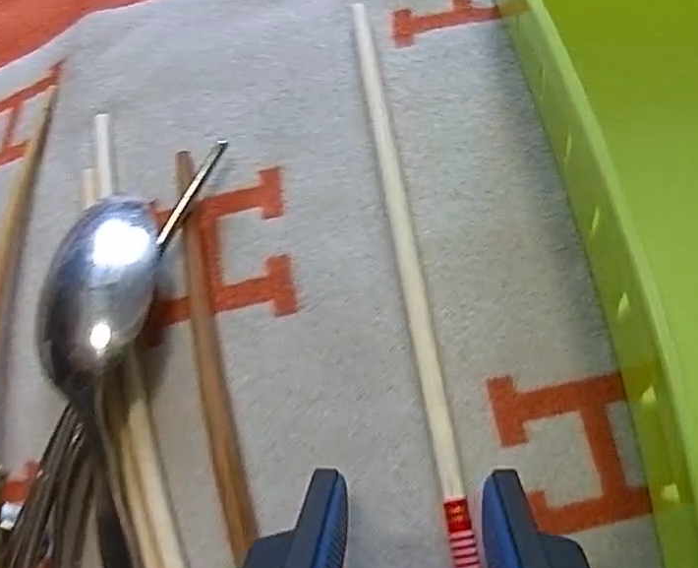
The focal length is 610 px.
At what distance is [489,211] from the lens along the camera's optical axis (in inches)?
5.98

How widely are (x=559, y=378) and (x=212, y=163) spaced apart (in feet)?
0.363

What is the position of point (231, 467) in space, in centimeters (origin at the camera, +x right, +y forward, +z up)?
(-2.9, 14.1, -4.4)

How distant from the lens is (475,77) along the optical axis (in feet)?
0.548

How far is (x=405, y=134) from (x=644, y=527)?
0.394 feet

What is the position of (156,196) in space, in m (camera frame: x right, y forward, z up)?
(-0.059, 0.175, 0.027)

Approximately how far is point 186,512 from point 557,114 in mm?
133

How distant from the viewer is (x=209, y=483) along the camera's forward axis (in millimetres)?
143

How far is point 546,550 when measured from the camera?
89 mm

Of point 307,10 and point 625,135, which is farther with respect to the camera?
point 307,10

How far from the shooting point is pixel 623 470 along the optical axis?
0.124m

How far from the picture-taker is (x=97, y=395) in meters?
0.143

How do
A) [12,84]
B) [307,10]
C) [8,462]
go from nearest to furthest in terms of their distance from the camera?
1. [8,462]
2. [307,10]
3. [12,84]

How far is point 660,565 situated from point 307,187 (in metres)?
0.133

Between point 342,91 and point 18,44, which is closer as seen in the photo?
point 342,91

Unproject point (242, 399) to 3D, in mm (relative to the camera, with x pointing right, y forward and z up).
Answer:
(-27, 148, -29)

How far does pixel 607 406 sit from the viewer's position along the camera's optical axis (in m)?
0.129

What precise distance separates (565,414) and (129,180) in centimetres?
14.4

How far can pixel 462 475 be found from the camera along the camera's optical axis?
131mm

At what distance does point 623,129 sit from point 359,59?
0.081 meters

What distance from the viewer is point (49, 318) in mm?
151

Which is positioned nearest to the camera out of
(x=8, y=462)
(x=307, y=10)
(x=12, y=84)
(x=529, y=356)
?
(x=529, y=356)

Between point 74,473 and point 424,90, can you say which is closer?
point 74,473
